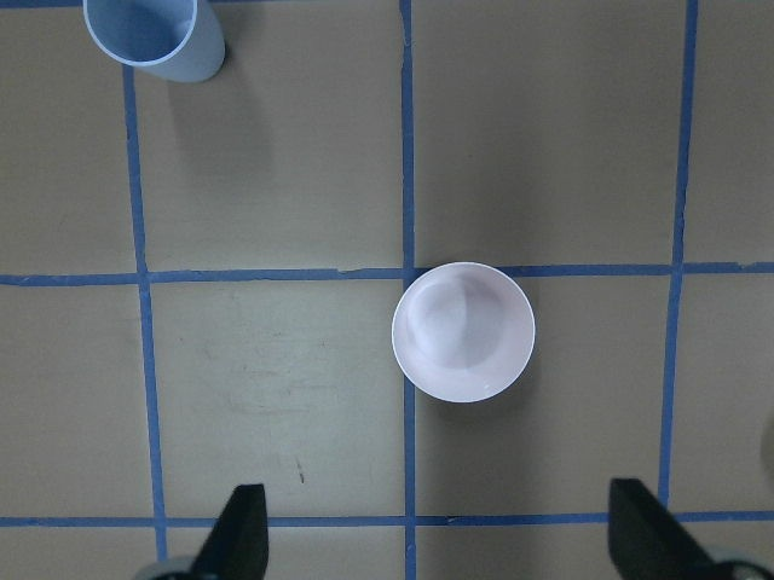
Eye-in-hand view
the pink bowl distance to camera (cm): 50.7
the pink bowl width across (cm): 12.0
